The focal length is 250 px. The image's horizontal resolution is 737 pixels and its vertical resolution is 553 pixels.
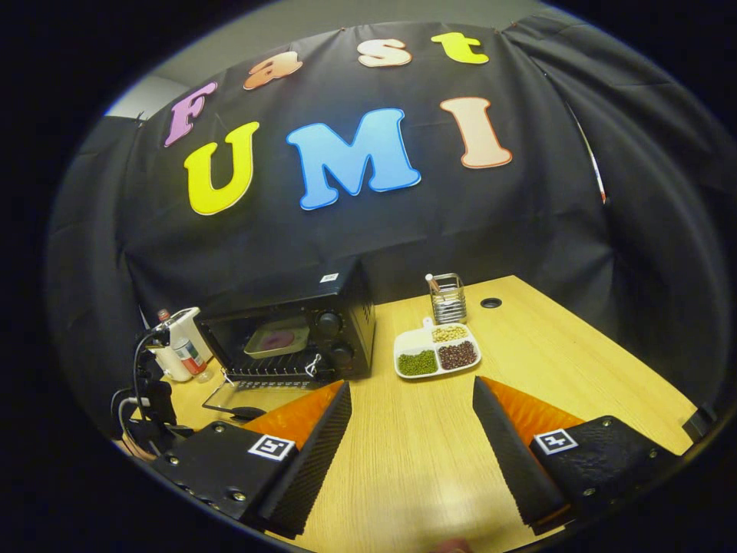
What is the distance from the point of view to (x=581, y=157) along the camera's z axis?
471 mm

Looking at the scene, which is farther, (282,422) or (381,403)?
(381,403)

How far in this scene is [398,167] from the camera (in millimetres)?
568

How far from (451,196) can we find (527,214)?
23.4 cm

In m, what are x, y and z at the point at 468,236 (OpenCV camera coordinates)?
(0.263, -0.121, 0.605)

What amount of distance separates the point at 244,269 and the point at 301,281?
0.325 metres

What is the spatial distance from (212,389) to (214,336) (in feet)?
0.590

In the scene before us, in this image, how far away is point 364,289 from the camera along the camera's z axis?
53.7 centimetres

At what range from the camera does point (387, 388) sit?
1.193ft

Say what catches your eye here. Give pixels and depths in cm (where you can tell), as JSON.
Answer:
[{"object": "wire holder", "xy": [447, 297]}, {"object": "oven", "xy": [289, 330], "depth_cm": 50.2}]

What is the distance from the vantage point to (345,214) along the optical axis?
0.615 meters

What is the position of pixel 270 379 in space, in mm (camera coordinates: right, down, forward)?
(-185, 208, 386)

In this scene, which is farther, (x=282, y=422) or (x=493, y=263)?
(x=493, y=263)

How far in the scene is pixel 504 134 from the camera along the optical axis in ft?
1.687

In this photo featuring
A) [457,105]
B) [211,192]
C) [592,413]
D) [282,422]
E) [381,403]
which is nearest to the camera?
[282,422]

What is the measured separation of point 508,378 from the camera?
29.1 centimetres

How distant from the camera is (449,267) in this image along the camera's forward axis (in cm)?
63.4

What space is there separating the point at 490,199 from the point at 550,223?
21.4cm
